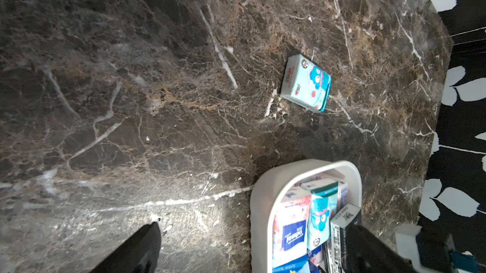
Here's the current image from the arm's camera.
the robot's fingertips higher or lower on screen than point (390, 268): Higher.
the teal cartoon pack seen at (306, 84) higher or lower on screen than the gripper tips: Higher.
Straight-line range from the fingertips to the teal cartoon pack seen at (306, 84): 19.1cm.
